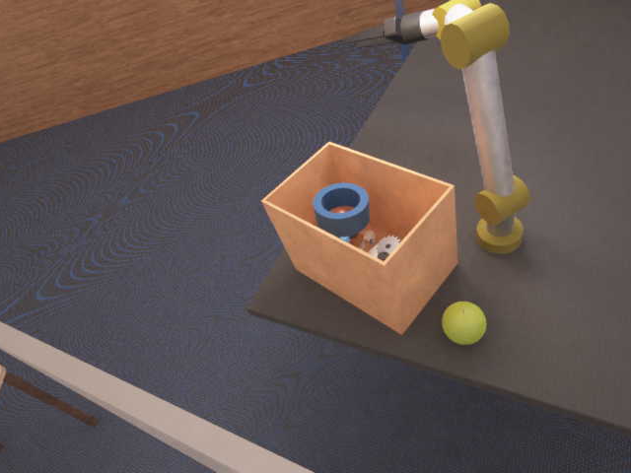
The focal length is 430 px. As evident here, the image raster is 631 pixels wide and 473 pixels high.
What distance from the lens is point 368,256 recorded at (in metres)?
0.67

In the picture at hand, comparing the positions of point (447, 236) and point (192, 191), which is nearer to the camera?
point (447, 236)

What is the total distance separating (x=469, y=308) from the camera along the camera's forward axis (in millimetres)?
724

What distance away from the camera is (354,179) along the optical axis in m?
0.92

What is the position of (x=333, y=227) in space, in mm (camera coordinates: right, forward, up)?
(36, 805, 18)

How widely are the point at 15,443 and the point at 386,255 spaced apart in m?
1.70

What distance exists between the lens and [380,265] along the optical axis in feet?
2.16

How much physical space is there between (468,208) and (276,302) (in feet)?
1.59

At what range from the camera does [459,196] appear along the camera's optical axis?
99.5cm

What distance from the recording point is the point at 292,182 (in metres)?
0.86

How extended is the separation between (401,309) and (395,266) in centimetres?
12.0

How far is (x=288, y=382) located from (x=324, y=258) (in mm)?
875

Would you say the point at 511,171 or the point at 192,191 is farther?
the point at 192,191

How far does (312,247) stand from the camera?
81.4 cm

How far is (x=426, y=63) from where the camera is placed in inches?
56.64

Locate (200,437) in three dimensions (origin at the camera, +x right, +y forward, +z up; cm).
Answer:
(-8.5, 32.7, -15.0)

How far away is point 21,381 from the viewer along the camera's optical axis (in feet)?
4.53

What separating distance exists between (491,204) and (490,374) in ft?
1.00

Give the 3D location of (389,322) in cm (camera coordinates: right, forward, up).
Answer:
(14.2, 80.2, -16.4)

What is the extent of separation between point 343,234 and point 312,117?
1988mm
